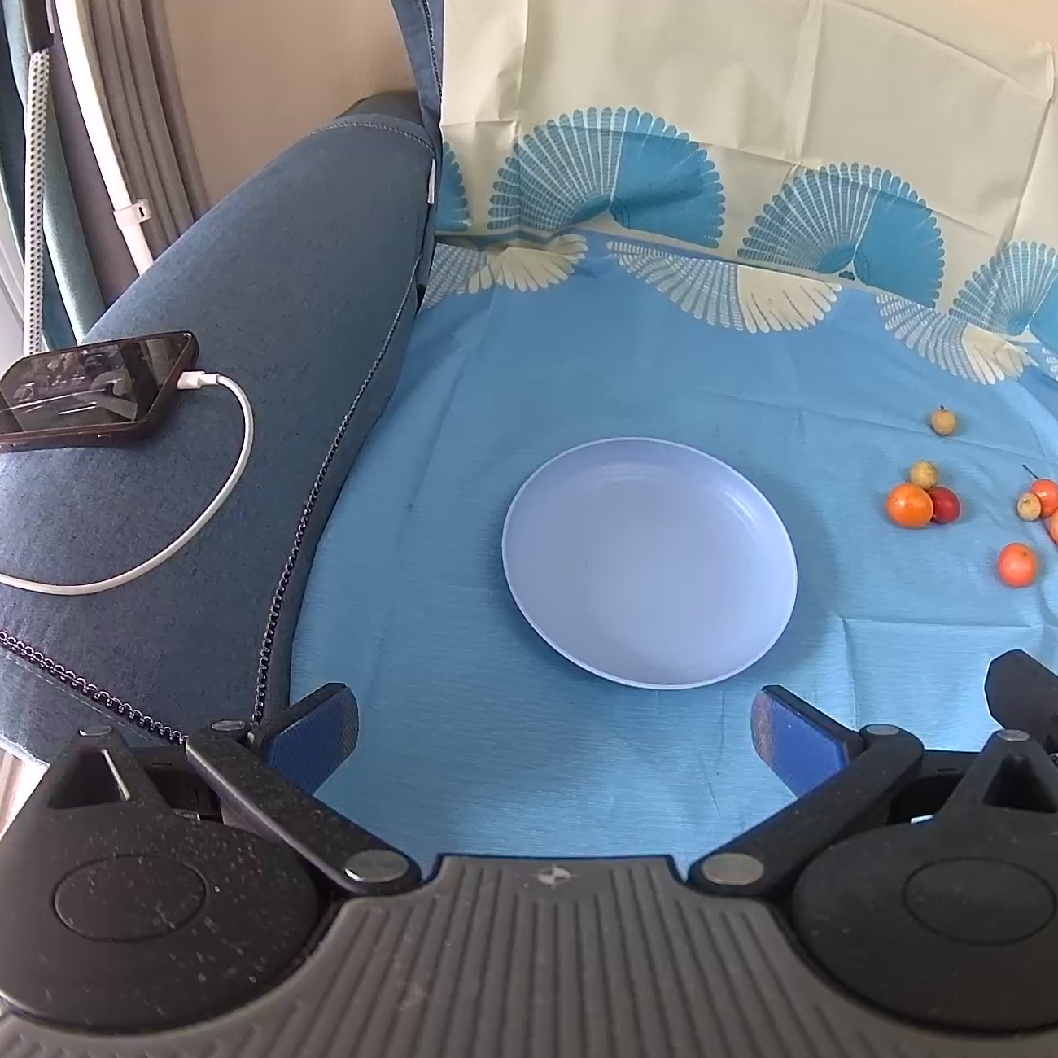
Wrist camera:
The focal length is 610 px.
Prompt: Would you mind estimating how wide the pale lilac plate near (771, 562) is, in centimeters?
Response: 19.7 cm

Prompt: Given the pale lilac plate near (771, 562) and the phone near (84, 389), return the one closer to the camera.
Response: The phone

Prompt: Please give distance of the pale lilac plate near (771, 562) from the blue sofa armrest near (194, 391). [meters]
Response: 0.373 m

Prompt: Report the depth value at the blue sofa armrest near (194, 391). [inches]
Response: 10.7 in

